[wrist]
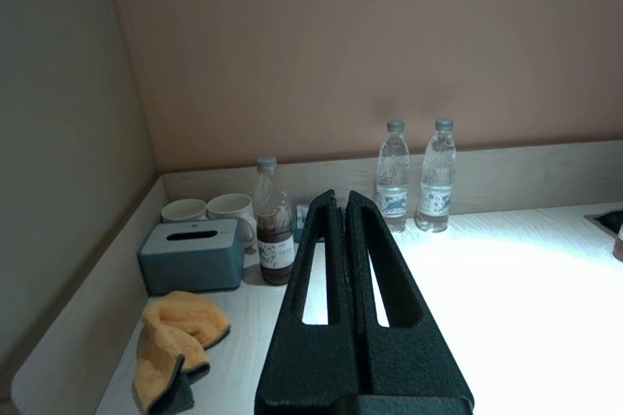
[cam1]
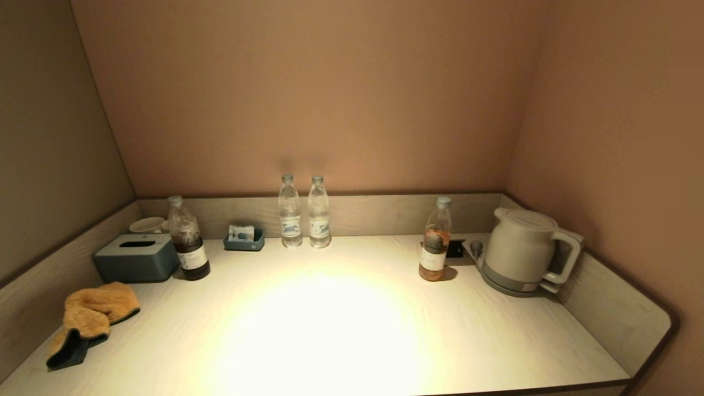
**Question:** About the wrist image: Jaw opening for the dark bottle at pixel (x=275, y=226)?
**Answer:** 0.06 m

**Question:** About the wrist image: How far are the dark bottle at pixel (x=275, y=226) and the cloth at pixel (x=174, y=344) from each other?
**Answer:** 0.24 m

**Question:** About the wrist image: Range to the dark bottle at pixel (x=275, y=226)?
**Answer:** 0.66 m

